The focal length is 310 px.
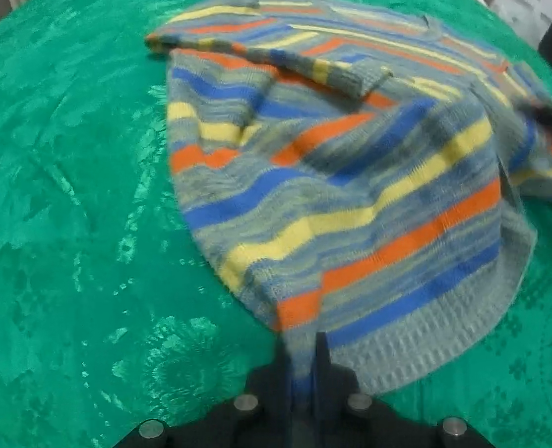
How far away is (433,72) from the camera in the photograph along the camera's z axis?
23.5cm

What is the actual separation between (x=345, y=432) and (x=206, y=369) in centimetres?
6.1

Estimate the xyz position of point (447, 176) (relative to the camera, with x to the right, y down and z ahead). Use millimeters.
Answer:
(75, -23, 119)

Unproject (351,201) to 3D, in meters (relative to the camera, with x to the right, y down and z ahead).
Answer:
(0.034, -0.010, 0.135)

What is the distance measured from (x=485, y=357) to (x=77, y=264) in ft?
0.65

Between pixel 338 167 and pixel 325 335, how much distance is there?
0.08 m

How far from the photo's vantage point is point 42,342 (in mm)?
100

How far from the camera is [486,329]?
10.7 cm

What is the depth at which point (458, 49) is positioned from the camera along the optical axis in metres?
0.28

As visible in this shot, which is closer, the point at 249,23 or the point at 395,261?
the point at 395,261

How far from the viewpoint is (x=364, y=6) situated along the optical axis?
0.31 metres

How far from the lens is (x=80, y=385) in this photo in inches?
3.72

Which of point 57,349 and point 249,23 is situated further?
point 249,23

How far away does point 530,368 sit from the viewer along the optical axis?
0.11m

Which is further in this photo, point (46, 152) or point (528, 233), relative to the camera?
point (46, 152)

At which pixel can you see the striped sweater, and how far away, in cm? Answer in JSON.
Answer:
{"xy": [341, 174], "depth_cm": 14.3}

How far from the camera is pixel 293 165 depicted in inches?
5.70

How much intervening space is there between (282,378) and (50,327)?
10.7cm
